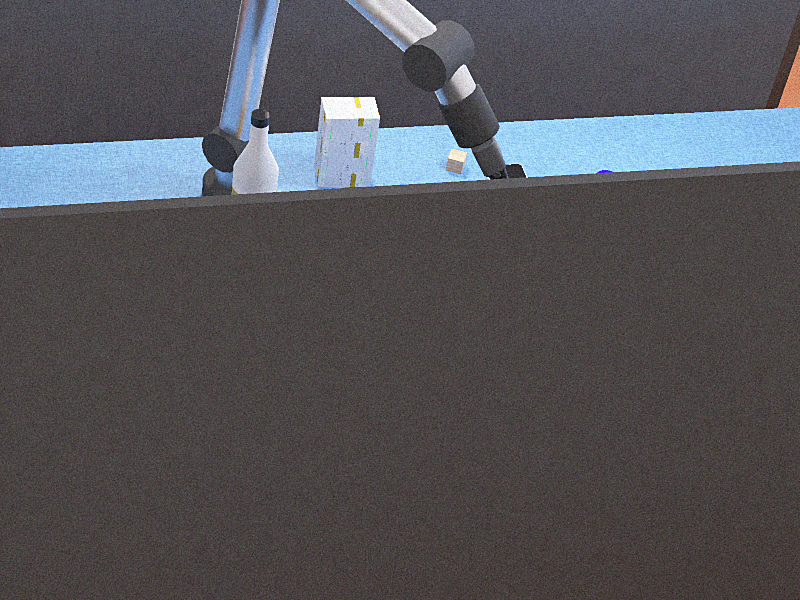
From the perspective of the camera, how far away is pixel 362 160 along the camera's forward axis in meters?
3.042

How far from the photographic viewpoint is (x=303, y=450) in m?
2.599

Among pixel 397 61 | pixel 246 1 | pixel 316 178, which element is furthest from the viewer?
pixel 397 61

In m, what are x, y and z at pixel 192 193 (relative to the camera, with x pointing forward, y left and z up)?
(3.016, 0.376, 0.193)

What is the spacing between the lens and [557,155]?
3228mm

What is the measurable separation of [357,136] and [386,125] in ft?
1.819

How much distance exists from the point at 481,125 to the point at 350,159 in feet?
1.684

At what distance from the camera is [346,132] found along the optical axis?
2.989 meters

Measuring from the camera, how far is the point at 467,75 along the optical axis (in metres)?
2.556

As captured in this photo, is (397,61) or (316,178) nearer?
(316,178)

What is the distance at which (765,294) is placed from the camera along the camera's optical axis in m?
2.593

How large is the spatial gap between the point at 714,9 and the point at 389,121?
28.71 inches

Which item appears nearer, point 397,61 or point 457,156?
point 457,156

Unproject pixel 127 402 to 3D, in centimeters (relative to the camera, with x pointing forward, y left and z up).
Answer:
(242.9, 39.8, -15.0)

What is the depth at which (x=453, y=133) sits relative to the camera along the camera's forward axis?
8.507ft

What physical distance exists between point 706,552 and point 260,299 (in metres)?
1.156

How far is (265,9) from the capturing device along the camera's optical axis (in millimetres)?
2696
